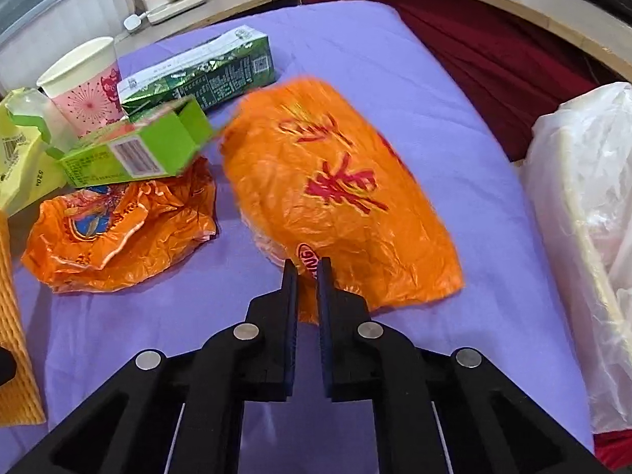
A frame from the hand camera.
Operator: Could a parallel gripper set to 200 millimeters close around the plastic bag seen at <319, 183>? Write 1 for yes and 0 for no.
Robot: 1
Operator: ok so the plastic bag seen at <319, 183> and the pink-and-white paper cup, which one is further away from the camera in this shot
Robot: pink-and-white paper cup
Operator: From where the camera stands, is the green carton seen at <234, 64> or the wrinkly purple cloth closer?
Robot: wrinkly purple cloth
